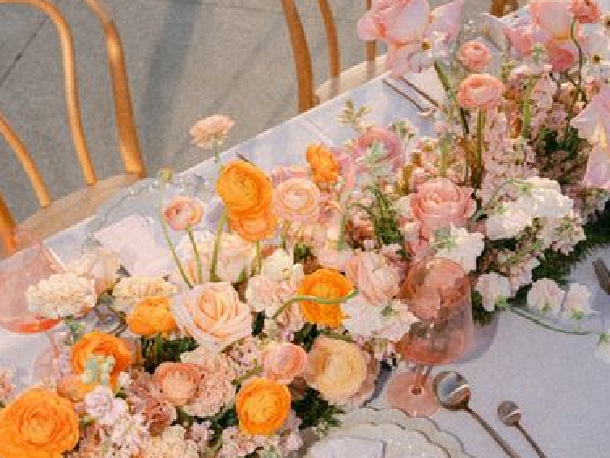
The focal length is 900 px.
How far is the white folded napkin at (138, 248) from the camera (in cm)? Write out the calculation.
Edges: (93, 237), (164, 237)
Real size ~ 12.8 cm
Size in the image = 164 - 93 = 71 px
Depth = focal length * real size / size in the image = 900 * 12.8 / 71 = 162.3 cm
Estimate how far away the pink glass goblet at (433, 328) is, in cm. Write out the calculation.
Edges: (446, 258), (420, 416)
Real size ~ 22.0 cm
Size in the image = sqrt((446 - 420)**2 + (416 - 258)**2) = 160 px
Depth = focal length * real size / size in the image = 900 * 22.0 / 160 = 123.8 cm
